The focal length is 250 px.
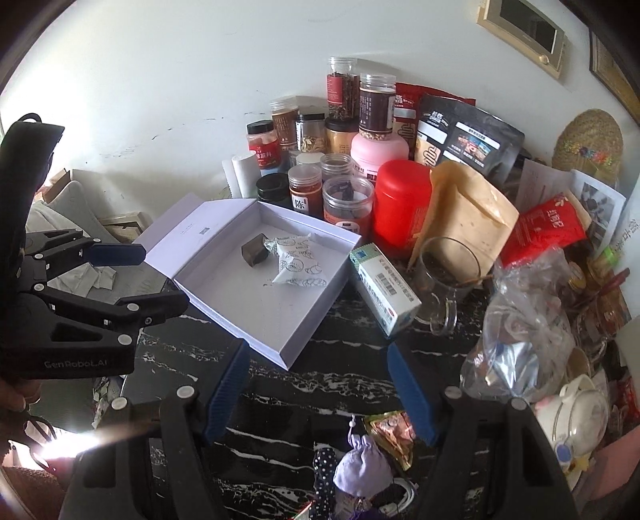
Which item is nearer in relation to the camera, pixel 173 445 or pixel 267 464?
pixel 173 445

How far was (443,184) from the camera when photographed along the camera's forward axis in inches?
11.50

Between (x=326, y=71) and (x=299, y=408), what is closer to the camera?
(x=299, y=408)

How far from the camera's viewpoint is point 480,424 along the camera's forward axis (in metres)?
0.059

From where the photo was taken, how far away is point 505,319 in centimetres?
22.7

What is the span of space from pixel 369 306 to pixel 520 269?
0.767ft

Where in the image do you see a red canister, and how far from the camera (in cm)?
(402, 200), 32.4 cm

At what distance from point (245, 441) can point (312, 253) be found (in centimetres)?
29.9

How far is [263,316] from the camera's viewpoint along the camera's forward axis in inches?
14.27

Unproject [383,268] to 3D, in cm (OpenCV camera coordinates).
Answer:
(8.7, -1.1, 32.2)

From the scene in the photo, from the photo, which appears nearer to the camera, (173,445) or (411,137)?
(173,445)

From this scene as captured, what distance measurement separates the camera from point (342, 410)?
27.9 centimetres

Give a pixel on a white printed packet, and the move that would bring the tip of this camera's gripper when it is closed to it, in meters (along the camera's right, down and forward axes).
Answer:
(297, 264), offset (-0.032, -0.054, 0.236)

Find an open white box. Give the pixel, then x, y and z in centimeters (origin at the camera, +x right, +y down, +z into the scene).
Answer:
(316, 304), at (-0.2, 3.7, 31.6)

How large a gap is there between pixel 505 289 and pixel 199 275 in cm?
44.9

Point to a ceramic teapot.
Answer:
(576, 412)

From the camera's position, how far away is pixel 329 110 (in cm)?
41.3

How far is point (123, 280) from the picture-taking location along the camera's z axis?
728 millimetres

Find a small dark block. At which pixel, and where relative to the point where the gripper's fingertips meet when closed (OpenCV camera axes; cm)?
(255, 248), offset (-10.5, -8.2, 26.9)

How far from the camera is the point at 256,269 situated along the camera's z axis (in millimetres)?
420

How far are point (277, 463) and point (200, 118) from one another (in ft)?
2.335

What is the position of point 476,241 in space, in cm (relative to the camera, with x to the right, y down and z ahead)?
(22.0, -4.9, 28.9)

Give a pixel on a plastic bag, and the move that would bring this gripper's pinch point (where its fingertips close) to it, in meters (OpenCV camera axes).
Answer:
[524, 332], offset (0.220, 0.024, 0.059)
